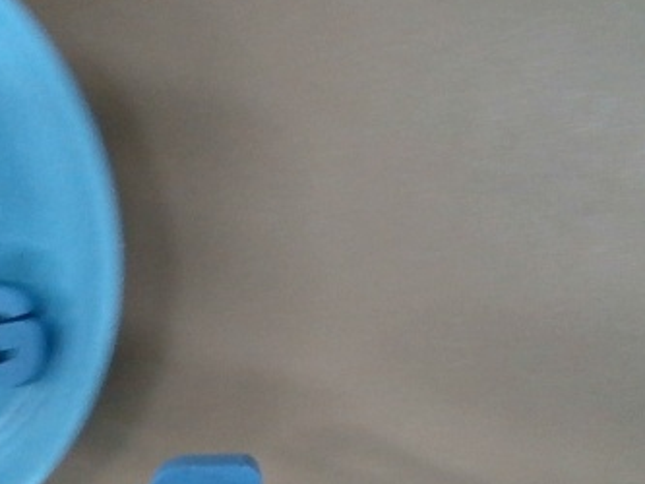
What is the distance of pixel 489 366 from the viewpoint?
228mm

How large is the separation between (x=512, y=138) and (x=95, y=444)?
157mm

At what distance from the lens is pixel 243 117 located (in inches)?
8.52

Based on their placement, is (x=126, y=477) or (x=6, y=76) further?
(x=126, y=477)

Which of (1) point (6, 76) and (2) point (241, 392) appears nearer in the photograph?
(1) point (6, 76)

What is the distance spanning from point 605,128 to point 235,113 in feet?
0.342

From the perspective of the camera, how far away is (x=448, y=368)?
0.228 meters

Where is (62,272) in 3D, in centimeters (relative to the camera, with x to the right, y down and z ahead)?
(-7.7, 0.9, 21.5)

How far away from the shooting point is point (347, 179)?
8.63 inches

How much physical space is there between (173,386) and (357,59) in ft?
0.368

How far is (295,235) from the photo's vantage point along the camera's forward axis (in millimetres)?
222

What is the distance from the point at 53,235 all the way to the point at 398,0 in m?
0.119

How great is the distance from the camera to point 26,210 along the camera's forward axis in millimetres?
215

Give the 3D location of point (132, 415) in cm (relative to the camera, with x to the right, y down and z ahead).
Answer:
(-6.0, 5.4, 23.0)

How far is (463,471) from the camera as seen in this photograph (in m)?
0.233

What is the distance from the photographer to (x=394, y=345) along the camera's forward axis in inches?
8.93

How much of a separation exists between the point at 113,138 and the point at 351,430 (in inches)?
4.49

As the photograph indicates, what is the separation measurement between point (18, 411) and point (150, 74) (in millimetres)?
109

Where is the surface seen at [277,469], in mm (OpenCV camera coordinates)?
(-14, 71, 233)

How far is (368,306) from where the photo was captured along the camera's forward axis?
8.86 inches
